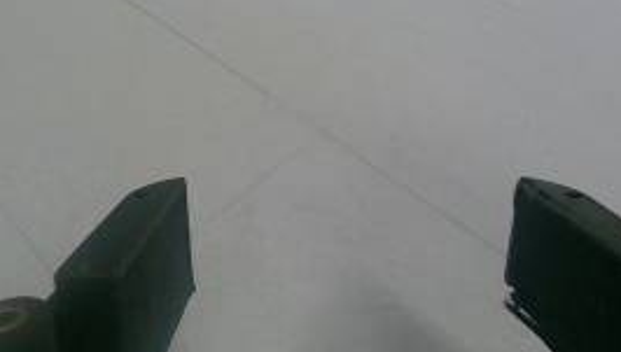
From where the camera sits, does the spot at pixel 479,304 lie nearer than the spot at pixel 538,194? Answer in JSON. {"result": false}
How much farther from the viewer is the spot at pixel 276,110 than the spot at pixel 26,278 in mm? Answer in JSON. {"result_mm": 40}
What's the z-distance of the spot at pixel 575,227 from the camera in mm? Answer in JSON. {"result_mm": 79}
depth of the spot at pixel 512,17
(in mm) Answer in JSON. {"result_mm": 216}
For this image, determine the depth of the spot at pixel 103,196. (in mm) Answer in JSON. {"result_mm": 160}
